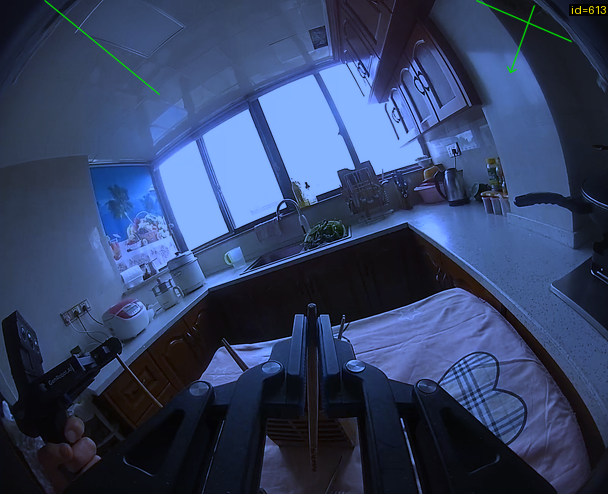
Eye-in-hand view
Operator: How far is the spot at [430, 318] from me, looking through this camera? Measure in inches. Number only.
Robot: 19.6
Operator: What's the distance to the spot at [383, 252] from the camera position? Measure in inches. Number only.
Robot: 51.7
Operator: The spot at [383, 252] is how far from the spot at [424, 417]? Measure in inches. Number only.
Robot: 52.3
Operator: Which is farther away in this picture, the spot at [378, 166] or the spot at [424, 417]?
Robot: spot at [378, 166]
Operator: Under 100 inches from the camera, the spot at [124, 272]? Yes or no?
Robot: yes
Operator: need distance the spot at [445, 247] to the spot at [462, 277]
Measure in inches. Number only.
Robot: 5.1
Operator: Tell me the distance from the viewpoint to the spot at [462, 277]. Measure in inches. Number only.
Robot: 25.2
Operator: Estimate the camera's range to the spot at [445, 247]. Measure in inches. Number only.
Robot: 28.2
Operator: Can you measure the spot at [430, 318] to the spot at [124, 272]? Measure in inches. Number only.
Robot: 77.4
